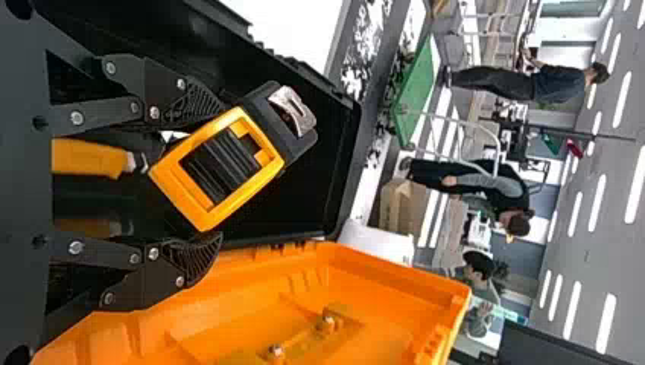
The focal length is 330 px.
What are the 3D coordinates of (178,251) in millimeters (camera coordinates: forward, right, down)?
(153, -69, 33)

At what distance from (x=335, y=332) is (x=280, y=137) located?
11.36 inches

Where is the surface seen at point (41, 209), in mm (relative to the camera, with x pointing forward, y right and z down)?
(97, -85, 8)

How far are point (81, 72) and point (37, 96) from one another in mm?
24

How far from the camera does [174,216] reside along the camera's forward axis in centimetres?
16.9

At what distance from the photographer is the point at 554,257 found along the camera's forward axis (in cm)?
823.6

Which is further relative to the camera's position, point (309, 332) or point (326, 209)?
point (326, 209)

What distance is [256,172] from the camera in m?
0.174

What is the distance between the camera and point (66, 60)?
4.32 inches

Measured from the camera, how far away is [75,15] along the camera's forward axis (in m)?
0.262

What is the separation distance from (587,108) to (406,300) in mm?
9974

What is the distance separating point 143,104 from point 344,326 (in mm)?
352

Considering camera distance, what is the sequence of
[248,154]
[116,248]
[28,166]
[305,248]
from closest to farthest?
[28,166], [116,248], [248,154], [305,248]

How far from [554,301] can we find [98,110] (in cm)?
991.0

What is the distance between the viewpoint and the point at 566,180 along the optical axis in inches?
327.30

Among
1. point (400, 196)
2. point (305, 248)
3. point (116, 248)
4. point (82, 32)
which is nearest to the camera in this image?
point (116, 248)

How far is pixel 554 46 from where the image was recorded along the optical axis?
7.730 metres

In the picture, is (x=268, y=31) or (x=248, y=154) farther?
(x=268, y=31)

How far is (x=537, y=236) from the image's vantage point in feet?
27.004

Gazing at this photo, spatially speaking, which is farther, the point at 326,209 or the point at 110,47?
the point at 326,209

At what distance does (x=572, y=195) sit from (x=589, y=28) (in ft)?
13.366

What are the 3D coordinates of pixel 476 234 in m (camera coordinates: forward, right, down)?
(7.844, 3.552, 1.285)

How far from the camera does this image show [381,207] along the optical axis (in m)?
3.319
